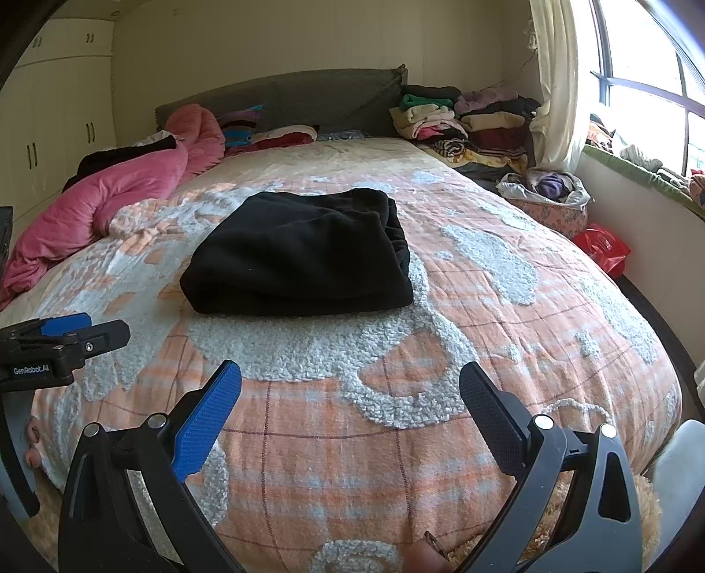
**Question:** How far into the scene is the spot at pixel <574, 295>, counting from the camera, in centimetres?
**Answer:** 22.8 centimetres

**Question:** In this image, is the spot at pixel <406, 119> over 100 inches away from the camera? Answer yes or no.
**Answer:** No

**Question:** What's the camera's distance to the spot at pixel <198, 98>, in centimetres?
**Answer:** 156.0 centimetres

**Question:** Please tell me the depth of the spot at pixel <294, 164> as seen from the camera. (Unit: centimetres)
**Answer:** 93.5 centimetres

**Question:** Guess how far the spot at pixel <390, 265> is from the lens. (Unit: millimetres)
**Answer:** 196 millimetres

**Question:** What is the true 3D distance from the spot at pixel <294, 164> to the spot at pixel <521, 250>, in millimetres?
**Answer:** 874 millimetres

